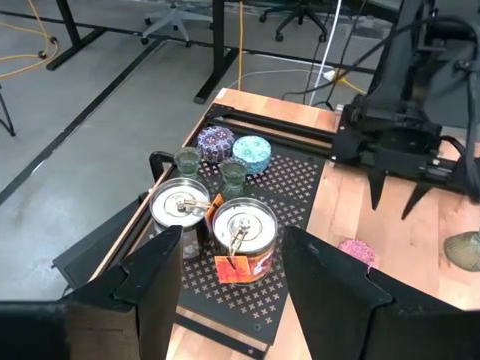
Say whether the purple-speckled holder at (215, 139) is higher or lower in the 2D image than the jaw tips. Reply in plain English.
The purple-speckled holder at (215, 139) is higher in the 2D image.
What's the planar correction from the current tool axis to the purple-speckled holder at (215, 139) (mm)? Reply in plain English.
The gripper should go 11 mm right and 61 mm down.
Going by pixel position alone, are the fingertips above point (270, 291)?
Yes.
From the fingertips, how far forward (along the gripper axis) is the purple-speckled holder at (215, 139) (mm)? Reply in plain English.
Still 441 mm.
